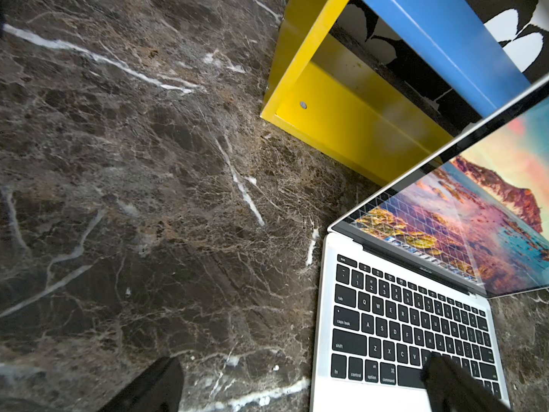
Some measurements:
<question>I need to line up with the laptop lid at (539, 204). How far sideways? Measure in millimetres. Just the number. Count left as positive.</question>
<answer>-182</answer>
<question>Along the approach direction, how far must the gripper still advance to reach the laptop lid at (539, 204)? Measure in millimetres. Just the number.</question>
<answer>119</answer>
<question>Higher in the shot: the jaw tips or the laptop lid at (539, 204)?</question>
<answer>the laptop lid at (539, 204)</answer>
